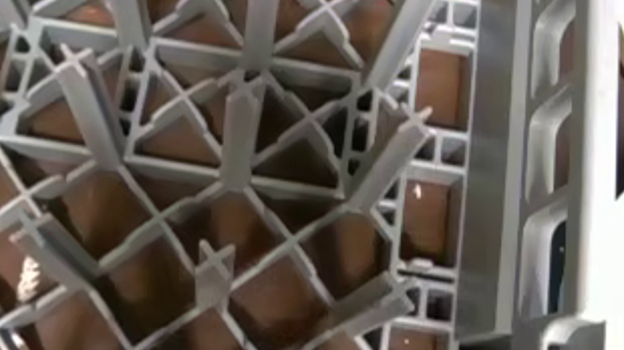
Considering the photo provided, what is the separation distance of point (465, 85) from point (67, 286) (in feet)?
0.633

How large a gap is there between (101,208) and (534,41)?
0.598ft

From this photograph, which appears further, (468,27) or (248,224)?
(468,27)

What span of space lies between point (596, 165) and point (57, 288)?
202mm

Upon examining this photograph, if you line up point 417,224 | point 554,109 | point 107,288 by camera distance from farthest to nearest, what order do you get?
point 417,224, point 107,288, point 554,109

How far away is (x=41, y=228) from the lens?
0.600 feet

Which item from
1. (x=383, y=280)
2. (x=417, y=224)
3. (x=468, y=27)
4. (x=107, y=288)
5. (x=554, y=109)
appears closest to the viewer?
(x=383, y=280)

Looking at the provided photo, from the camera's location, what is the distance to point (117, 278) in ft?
0.861

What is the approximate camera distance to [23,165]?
270 mm

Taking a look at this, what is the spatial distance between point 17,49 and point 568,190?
228 millimetres

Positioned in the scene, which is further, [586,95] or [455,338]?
[455,338]

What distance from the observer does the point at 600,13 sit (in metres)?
0.218

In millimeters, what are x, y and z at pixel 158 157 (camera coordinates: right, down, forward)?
(-67, -7, 278)

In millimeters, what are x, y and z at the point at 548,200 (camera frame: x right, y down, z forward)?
(77, 9, 223)

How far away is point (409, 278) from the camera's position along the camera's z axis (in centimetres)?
27.4

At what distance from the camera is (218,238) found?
272mm

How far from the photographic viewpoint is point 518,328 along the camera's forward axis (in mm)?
221

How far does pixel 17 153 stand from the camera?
0.888ft

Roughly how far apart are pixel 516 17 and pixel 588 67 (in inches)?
2.56

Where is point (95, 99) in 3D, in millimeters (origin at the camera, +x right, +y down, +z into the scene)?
(-73, -25, 216)

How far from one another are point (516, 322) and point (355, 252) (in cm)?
7.7

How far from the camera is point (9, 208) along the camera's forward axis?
0.252 metres

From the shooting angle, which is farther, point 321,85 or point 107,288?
point 321,85
